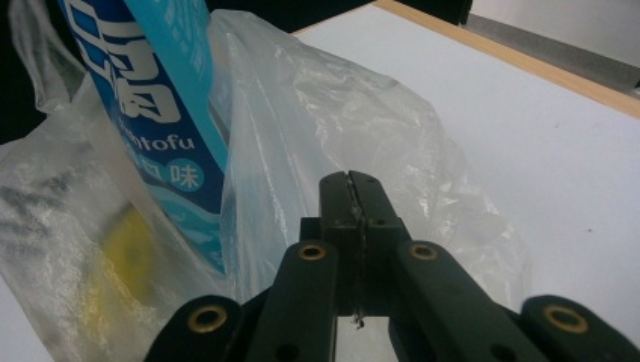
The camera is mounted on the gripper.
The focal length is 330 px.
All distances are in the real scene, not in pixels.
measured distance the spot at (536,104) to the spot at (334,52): 0.209 meters
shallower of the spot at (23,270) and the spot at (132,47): The spot at (132,47)
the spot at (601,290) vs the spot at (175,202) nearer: The spot at (175,202)
